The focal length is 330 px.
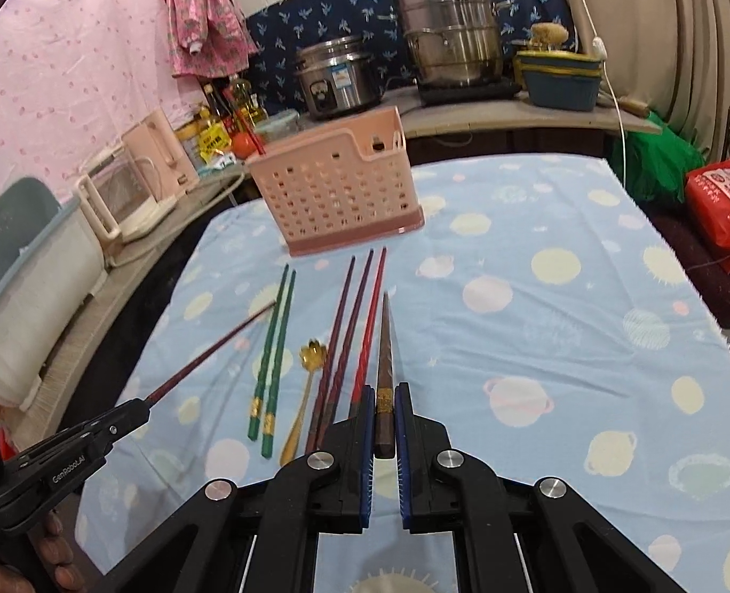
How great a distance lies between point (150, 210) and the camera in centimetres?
64.2

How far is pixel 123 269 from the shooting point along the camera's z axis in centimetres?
52.0

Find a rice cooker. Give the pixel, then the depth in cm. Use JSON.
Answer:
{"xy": [339, 81], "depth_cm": 84.1}

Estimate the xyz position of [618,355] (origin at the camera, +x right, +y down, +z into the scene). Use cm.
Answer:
(19.9, 4.4, 20.2)

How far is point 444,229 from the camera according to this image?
1.263 feet

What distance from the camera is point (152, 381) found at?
13.83 inches

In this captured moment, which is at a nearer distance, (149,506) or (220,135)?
(149,506)

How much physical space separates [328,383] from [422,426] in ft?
0.642

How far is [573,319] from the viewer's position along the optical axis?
24.1 centimetres

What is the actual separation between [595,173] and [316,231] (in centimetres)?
43.8

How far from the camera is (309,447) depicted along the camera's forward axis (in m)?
0.229

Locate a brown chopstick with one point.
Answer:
(384, 351)

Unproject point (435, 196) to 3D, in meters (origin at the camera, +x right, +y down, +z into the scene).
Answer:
(0.099, -0.144, 0.451)

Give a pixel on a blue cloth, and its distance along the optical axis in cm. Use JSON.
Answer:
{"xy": [544, 340], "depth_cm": 23.6}

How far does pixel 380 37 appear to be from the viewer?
93.9 centimetres

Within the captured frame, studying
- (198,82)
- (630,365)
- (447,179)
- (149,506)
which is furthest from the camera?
(198,82)

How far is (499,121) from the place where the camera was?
594mm

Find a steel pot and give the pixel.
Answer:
(451,31)

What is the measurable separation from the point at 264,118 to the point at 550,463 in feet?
4.080

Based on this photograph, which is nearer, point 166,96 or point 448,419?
point 448,419

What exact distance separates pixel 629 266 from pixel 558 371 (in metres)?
0.159
